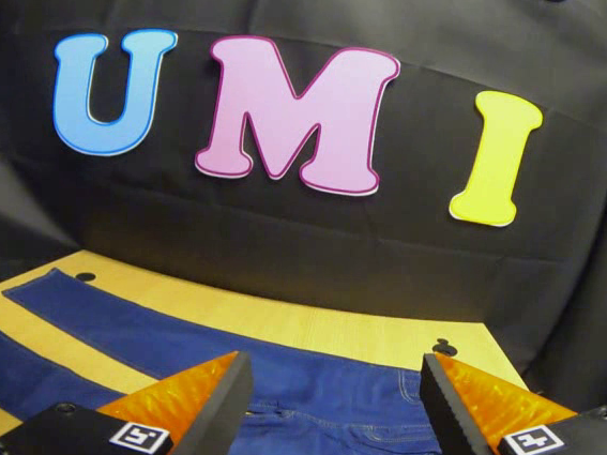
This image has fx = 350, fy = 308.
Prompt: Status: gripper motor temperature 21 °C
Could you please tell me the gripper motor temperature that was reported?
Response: 21 °C

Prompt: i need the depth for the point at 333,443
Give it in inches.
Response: 14.0 inches

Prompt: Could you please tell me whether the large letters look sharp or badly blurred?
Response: Fairly sharp

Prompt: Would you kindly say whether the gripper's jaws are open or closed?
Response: The gripper's jaws are open.

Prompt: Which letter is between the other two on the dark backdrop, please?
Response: The pink M

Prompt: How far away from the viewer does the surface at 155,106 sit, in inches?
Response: 23.6 inches

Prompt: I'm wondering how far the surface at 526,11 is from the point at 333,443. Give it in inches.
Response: 38.0 inches

